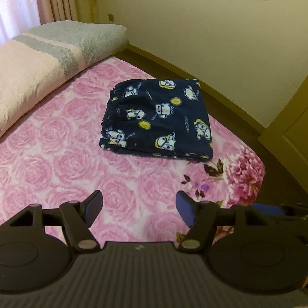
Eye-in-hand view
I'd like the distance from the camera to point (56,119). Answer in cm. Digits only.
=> 54.3
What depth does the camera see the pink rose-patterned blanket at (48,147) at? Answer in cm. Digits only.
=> 49.0
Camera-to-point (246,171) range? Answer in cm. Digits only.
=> 50.8
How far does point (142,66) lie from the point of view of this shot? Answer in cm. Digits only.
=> 159.5
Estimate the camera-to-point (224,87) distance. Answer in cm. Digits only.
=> 135.8
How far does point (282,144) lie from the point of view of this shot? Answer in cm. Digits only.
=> 113.4
